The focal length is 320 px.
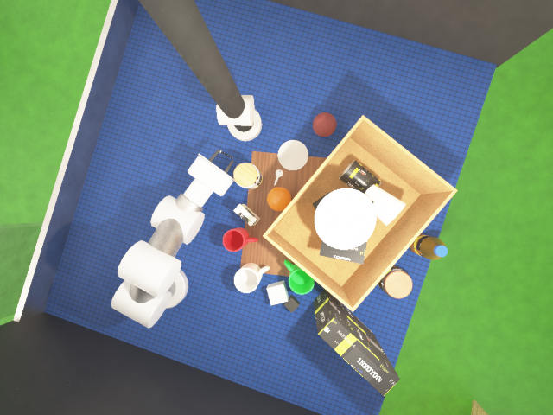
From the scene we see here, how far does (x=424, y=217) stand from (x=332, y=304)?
1.108 feet

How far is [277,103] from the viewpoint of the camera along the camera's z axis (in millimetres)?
1055

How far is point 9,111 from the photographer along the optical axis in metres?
1.785

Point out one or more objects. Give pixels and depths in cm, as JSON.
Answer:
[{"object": "coaster", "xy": [293, 155], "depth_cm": 104.7}, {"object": "box", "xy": [353, 342], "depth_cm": 76.2}, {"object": "jar", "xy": [396, 283], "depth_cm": 92.8}, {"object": "ball", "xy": [324, 124], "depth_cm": 97.2}]

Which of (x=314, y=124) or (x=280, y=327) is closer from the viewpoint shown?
(x=314, y=124)

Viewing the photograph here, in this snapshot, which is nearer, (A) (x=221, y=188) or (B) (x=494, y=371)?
(A) (x=221, y=188)

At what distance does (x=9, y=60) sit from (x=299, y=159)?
183.9cm

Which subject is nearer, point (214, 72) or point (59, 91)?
point (214, 72)

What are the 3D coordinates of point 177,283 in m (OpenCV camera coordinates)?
(-0.320, 0.244, 1.045)

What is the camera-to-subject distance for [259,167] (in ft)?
3.474

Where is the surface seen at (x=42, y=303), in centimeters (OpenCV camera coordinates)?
(-79.0, 32.3, 109.2)

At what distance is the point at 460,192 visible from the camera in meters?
1.611

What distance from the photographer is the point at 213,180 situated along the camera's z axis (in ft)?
3.138

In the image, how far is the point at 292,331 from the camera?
1.053 metres

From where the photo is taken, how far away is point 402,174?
3.202 feet

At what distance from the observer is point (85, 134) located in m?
1.039

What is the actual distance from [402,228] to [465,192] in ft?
2.952

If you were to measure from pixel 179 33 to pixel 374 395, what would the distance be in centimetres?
112.0
